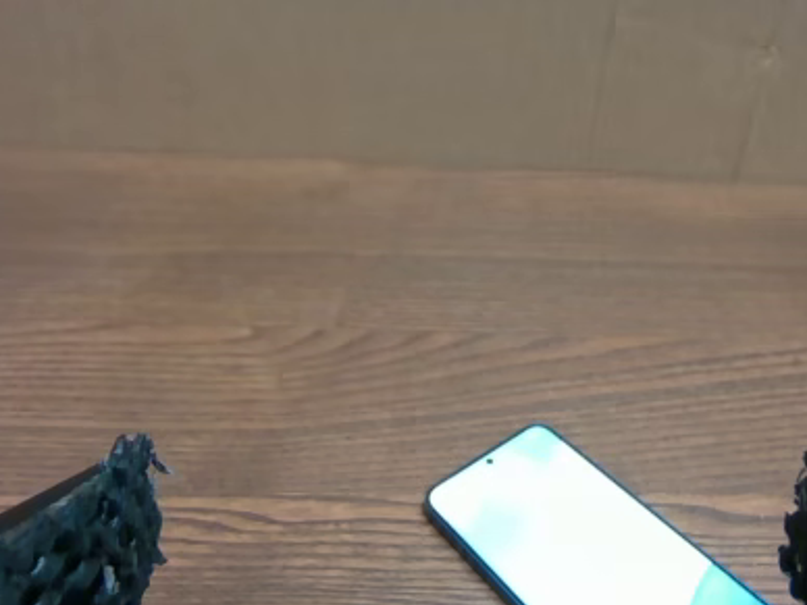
Is the phone beyond where the jaws end up after a 300 mm advance along their pointing direction? Yes or no? no
what sideways move puts the gripper in line with the phone? Should be 40 mm to the right.
